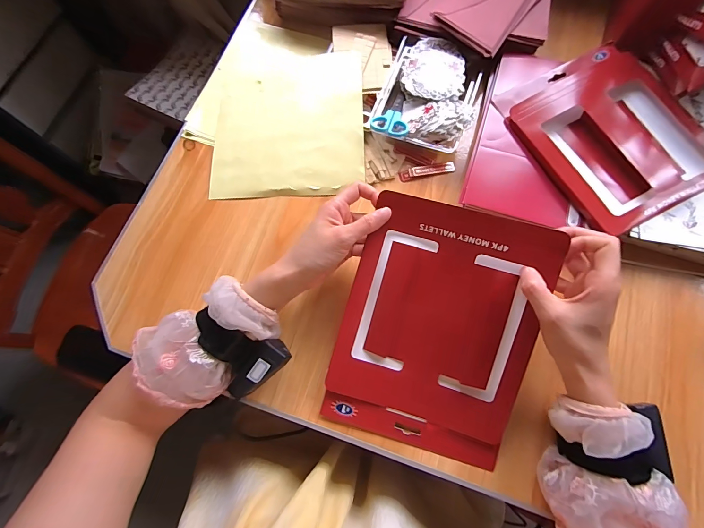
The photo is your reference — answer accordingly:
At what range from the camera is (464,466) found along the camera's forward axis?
355mm

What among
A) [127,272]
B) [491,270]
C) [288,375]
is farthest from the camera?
[127,272]

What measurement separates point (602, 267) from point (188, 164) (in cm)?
51.6

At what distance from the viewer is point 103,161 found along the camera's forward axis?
40.25 inches

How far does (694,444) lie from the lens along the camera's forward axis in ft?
1.16

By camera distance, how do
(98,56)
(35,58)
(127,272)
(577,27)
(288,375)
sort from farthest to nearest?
(98,56) → (35,58) → (577,27) → (127,272) → (288,375)

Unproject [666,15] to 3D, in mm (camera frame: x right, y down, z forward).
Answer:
(397, -313, 424)

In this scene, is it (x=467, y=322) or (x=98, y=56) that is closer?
(x=467, y=322)

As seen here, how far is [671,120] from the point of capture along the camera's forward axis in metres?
0.43

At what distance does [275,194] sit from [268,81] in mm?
181

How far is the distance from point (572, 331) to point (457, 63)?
14.83 inches

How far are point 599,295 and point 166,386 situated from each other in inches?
16.09

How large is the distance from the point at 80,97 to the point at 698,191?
4.449 ft

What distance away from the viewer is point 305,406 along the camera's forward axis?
38.0 cm

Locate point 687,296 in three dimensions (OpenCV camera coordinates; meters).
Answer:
(0.400, 0.039, 0.400)

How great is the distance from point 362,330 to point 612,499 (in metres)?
0.26

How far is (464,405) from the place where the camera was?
1.175ft

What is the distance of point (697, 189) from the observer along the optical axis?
15.61 inches

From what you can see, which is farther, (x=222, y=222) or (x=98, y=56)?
(x=98, y=56)

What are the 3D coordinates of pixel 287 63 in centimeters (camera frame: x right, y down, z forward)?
(-9.8, -30.5, 51.0)

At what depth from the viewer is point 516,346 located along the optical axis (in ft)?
1.12

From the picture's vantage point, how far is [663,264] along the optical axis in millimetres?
411

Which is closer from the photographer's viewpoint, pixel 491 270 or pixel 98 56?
pixel 491 270
